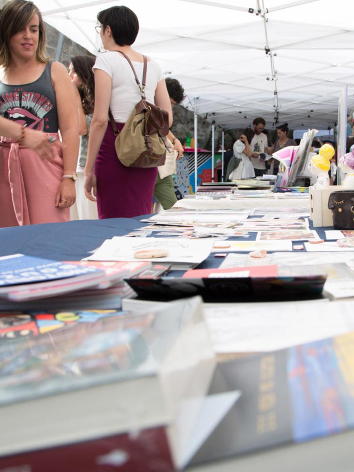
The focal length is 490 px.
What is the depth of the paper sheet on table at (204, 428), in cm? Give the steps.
Endpoints: (238, 390), (180, 466)
True size ≈ 7.0 cm
Size in the image = √((238 − 180)² + (466 − 390)²) = 96 px
Depth = focal length × true size ÷ size in the image = 490 × 7.0 ÷ 96 = 35.7 cm
